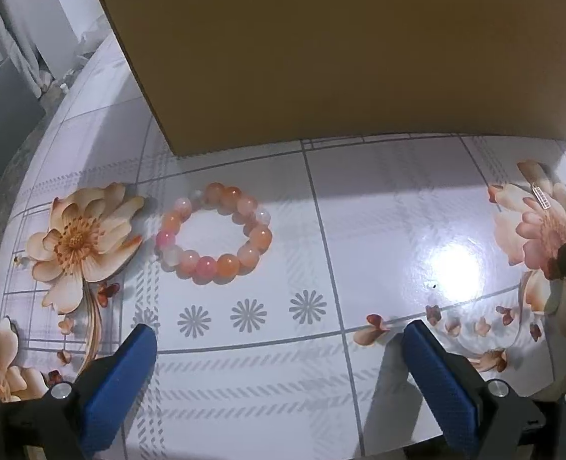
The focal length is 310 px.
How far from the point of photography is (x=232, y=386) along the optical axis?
0.363 ft

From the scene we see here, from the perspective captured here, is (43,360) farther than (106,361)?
Yes

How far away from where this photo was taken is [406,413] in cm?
9.8

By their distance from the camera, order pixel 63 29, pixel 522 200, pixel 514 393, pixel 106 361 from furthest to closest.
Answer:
pixel 63 29
pixel 522 200
pixel 106 361
pixel 514 393

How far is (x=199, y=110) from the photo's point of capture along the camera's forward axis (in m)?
0.145

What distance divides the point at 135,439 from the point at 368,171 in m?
0.172

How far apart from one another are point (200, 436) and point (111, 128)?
213mm

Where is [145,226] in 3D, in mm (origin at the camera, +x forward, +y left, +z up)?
(154, 73, 2)

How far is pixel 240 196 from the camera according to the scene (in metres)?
0.151

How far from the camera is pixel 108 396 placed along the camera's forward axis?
6.9 cm

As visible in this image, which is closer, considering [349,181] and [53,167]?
[349,181]

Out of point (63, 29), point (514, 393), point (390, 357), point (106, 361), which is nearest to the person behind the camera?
point (514, 393)

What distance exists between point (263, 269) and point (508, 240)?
0.126 metres

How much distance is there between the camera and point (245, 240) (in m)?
0.142

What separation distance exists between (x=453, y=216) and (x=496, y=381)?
0.310 ft

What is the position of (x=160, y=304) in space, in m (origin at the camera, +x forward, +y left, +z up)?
(0.131, 0.056, -0.034)

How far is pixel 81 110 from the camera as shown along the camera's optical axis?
0.222 metres

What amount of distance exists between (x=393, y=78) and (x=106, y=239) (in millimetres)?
172

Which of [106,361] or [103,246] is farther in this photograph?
[103,246]

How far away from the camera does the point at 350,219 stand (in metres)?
0.143

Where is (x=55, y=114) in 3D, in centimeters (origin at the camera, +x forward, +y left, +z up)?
(23.5, 23.0, 12.1)

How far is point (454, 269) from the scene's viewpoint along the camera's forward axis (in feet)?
0.411

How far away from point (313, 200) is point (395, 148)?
5.9 centimetres
